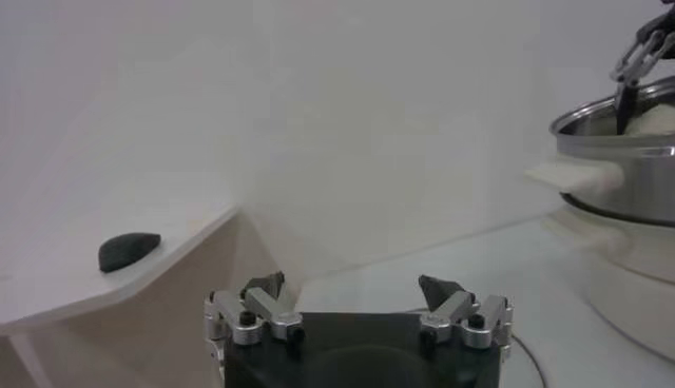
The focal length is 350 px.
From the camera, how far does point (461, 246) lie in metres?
0.652

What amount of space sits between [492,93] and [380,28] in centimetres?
22.4

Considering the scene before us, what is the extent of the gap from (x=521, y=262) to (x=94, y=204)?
0.837 m

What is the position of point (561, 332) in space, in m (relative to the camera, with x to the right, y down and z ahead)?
(0.252, 0.155, 0.388)

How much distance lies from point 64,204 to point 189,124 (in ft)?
1.137

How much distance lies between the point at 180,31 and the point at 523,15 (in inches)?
23.18

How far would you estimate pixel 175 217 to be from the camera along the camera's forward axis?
72.1 centimetres

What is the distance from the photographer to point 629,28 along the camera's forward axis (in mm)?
566

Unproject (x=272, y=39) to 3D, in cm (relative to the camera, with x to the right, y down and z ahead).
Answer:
(-11.7, -27.3, 60.7)

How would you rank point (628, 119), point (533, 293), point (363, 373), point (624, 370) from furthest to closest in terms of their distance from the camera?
point (533, 293) > point (628, 119) > point (624, 370) > point (363, 373)

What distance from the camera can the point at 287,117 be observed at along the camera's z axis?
646 mm

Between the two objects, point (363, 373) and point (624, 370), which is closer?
point (363, 373)

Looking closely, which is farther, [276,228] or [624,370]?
[276,228]

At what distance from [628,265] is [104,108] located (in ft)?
2.742

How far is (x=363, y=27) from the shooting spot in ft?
1.933

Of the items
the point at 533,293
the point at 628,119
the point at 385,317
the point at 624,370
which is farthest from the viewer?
the point at 533,293

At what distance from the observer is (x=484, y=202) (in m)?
0.660

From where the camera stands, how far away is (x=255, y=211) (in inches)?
27.93

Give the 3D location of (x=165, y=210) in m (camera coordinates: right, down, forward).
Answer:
(-0.367, 0.031, 0.727)

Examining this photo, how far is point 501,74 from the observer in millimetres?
593

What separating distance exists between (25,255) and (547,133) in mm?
1128

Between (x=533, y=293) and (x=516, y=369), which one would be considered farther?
(x=533, y=293)

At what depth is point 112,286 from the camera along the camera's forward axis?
416 millimetres
